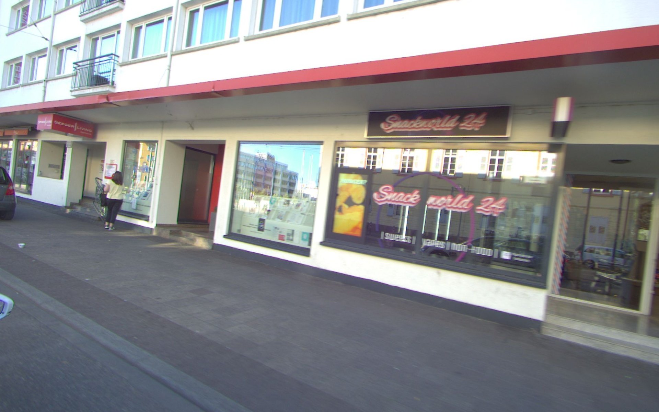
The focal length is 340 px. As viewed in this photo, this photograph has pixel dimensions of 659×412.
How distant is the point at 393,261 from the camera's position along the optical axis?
20.7 feet

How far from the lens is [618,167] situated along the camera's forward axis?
6.04 metres

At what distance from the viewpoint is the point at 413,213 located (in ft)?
29.8

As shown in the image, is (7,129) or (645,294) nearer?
(645,294)

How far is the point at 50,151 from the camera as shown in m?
15.1

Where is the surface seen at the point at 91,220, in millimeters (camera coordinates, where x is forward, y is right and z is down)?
(11765, -8327, 195)

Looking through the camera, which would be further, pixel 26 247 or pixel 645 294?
pixel 26 247

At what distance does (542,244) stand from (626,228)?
7.24 meters

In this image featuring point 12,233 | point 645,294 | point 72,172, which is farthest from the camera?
point 72,172

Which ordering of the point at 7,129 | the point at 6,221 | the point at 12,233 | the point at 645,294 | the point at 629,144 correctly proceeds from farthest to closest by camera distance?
1. the point at 7,129
2. the point at 6,221
3. the point at 12,233
4. the point at 645,294
5. the point at 629,144

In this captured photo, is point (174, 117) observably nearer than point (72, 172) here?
Yes

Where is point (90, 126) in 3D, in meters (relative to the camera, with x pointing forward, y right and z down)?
(11.98, -8.52, -3.03)

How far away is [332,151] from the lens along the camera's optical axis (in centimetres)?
708

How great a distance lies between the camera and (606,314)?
18.8 ft

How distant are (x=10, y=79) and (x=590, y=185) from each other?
87.2 ft

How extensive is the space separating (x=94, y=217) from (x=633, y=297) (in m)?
15.3

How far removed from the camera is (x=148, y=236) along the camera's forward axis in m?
9.99

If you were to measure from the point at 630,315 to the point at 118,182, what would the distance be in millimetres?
12812

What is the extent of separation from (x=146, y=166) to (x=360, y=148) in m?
7.39

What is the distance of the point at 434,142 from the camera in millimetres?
6097

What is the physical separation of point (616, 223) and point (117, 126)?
1658cm

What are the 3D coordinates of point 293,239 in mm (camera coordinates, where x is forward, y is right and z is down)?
(8057, -886, 561)

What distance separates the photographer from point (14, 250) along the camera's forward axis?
6346 millimetres
